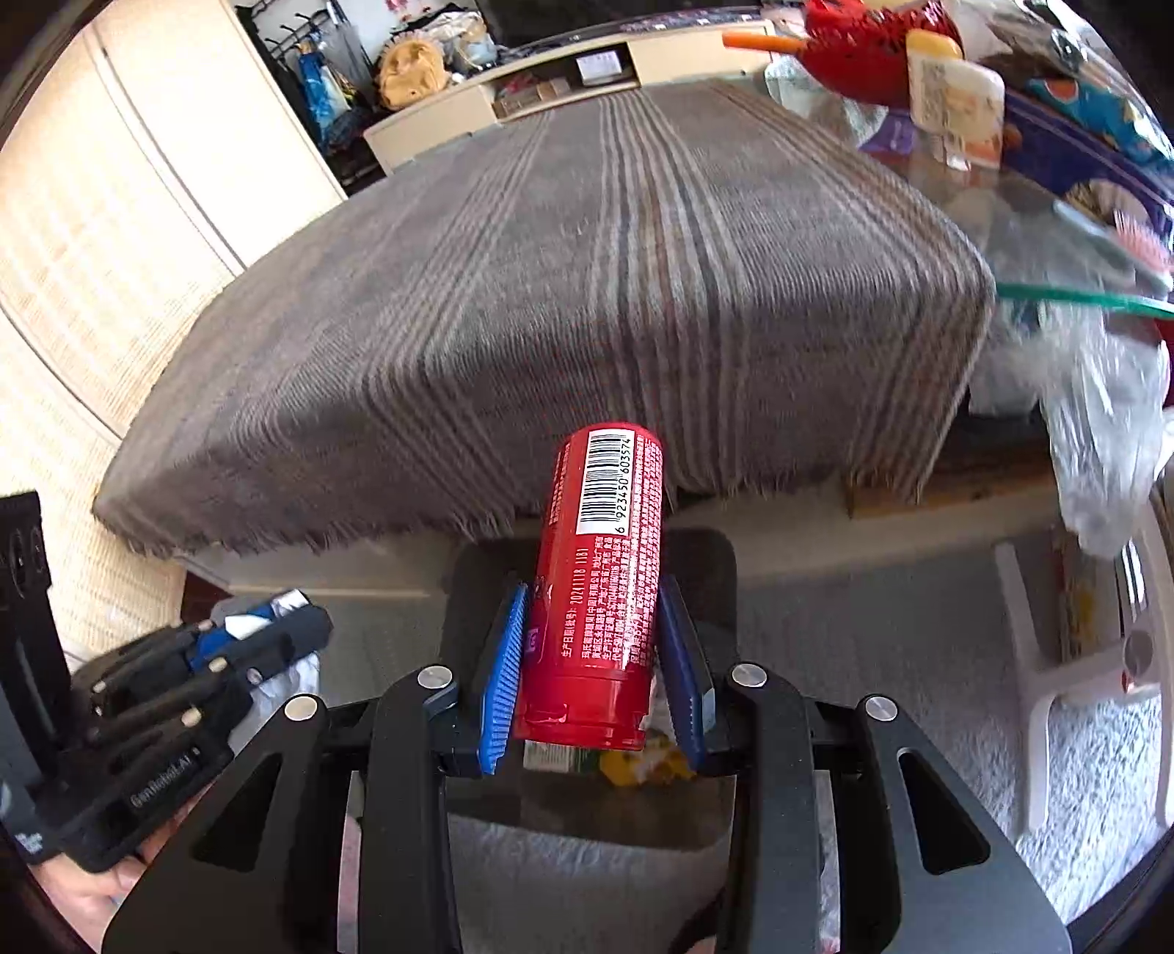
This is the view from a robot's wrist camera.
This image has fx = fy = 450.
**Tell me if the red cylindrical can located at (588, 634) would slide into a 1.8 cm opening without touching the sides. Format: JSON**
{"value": false}

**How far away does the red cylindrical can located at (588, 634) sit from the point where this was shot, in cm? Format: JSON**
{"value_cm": 10.1}

